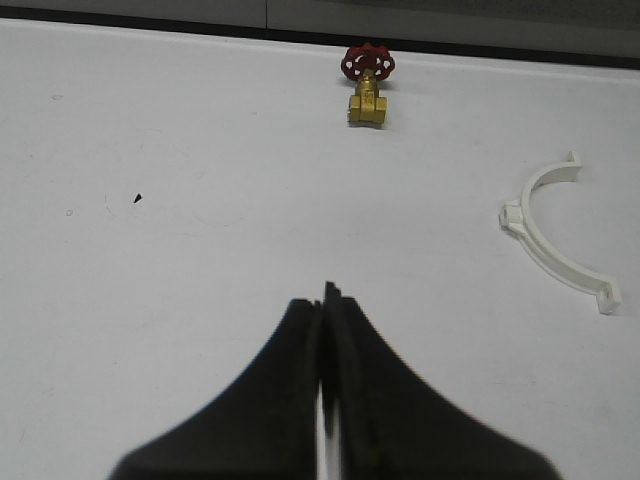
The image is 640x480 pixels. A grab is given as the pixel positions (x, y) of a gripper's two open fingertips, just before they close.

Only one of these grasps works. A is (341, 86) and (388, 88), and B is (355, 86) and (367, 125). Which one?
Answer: A

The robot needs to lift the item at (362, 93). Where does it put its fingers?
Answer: [[344, 89], [388, 95]]

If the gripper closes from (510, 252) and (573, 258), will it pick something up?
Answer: Yes

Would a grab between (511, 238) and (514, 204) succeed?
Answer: No

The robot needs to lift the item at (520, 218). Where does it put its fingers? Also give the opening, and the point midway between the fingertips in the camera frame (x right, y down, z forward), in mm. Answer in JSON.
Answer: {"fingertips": [[479, 219], [545, 225]], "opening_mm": 55, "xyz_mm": [158, 4, 405]}

